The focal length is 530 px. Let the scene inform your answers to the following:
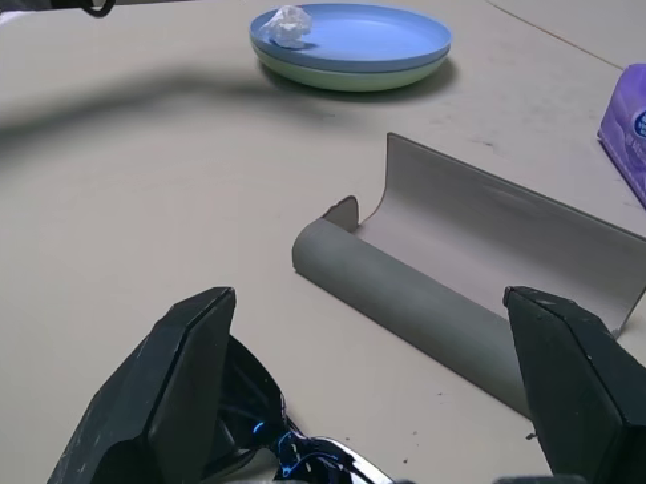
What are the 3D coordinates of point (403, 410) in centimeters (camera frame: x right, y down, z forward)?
(3.4, 7.0, 21.6)

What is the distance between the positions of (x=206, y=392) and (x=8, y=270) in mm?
213

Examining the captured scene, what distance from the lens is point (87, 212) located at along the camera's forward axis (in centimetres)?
30.8

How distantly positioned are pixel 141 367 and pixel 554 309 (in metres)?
0.08

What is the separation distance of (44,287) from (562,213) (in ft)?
0.84

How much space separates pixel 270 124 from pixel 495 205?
0.652 ft

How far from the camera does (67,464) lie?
72mm

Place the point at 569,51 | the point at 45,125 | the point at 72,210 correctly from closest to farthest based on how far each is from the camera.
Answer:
the point at 72,210, the point at 45,125, the point at 569,51

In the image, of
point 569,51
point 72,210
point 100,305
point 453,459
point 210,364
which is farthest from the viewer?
point 569,51

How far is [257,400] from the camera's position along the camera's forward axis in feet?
0.67

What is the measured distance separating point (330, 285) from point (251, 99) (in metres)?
0.23

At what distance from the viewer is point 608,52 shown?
0.58m

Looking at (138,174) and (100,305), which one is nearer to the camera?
(100,305)

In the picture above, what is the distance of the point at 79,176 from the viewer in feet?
1.10

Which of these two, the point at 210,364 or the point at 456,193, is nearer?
the point at 210,364

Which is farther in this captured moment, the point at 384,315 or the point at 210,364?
the point at 384,315

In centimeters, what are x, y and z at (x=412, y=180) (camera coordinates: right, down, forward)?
(5.2, -3.5, 30.4)

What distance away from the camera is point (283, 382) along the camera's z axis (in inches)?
8.78

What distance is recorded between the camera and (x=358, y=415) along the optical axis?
0.696ft

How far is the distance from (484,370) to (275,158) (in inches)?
8.22

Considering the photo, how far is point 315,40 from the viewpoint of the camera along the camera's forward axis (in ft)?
1.74

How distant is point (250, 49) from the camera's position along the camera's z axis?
1.720 ft

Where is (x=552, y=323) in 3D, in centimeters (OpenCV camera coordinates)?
(4.5, 1.6, 10.2)
